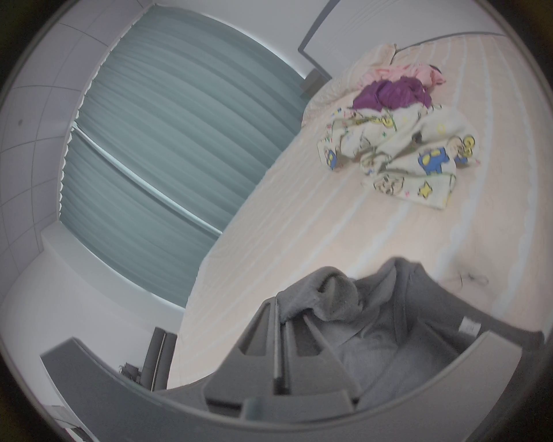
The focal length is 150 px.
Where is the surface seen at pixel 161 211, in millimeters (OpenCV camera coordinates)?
(-1214, -102, 1341)

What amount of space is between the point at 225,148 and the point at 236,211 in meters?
0.623

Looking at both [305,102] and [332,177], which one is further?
[305,102]

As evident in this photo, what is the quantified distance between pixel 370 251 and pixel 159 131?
1725 millimetres

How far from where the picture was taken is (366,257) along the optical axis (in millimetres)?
172

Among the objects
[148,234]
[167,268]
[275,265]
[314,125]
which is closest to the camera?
[275,265]

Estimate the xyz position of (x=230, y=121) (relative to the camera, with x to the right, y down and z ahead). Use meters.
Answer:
(-0.417, -0.905, 1.168)

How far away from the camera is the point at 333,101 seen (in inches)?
24.83

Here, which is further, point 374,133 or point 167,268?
point 167,268

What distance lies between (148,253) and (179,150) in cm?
129.0

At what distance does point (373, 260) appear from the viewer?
16.0 centimetres

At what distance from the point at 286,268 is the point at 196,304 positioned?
28.65 inches

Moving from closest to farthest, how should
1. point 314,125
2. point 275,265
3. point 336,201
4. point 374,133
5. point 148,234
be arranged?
point 374,133, point 336,201, point 275,265, point 314,125, point 148,234

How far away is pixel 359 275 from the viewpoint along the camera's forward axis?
0.167m

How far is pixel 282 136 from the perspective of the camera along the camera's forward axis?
4.361ft

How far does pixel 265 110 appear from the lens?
3.933ft

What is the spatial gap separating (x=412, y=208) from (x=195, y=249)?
1.853 meters

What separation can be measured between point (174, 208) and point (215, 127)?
2.929 feet

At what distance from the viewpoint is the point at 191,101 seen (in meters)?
0.998

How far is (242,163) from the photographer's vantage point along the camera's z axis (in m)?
1.347

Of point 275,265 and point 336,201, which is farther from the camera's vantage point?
point 275,265

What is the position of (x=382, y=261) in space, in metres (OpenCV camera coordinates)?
(0.126, 0.047, 0.150)

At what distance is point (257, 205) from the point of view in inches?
30.54
